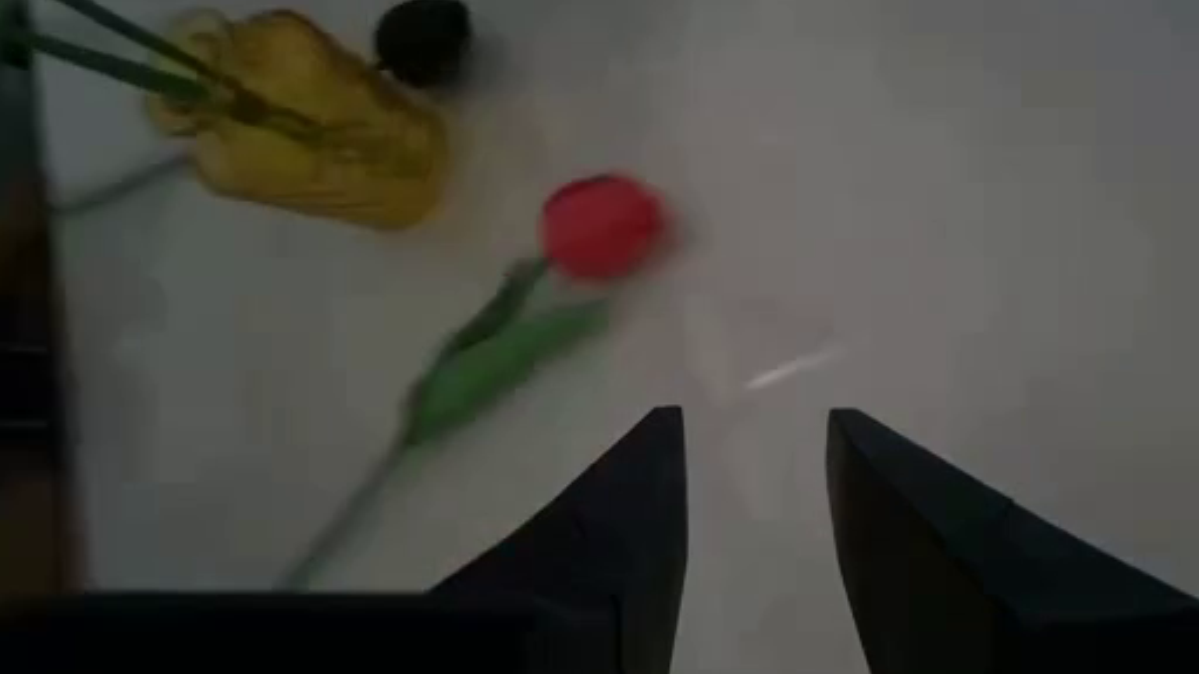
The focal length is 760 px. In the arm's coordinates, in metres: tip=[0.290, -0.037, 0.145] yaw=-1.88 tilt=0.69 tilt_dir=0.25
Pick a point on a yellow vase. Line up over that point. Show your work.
Yellow vase: at (352, 172)
Spot straight below the gripper: (910, 454)
Gap right in the image ≈ -0.187 m
Gap up in the image ≈ 0.104 m
Image right, in the arm's axes = (cos(yaw), sin(yaw)) = (cos(-1.88), sin(-1.88)) = (-0.304, -0.953)
Image up, in the arm's axes = (-sin(yaw), cos(yaw)) = (0.953, -0.304)
Move = gap right × image right + gap up × image up = -0.187 × (-0.304, -0.953) + 0.104 × (0.953, -0.304) = (0.156, 0.147) m
New position = tip + move = (0.290, -0.037) + (0.156, 0.147) = (0.446, 0.110) m
Length of the move = √(0.156² + 0.147²) = 0.214 m
Already lined up (within 0.02 m)? 0.214 ≥ 0.02, so no
